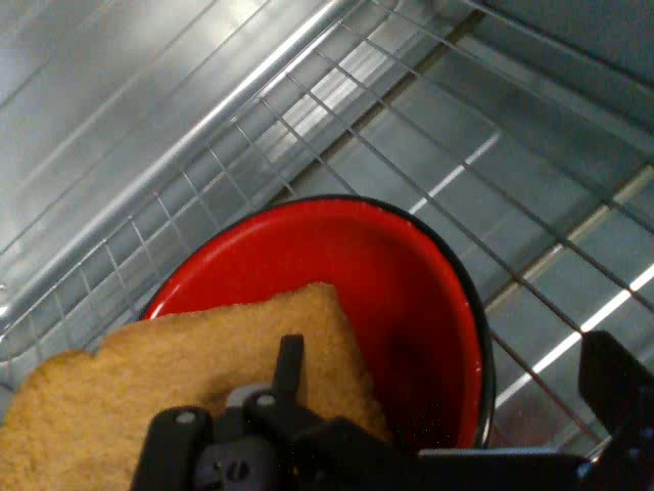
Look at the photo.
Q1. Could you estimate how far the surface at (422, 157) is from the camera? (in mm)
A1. About 339 millimeters.

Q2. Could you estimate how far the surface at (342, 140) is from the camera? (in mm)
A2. About 366 millimeters.

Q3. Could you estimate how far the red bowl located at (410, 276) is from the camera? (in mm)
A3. About 216 millimeters.

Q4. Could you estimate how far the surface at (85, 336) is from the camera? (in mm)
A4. About 395 millimeters.

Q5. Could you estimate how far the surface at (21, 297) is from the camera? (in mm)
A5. About 424 millimeters.

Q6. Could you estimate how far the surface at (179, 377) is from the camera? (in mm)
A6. About 226 millimeters.

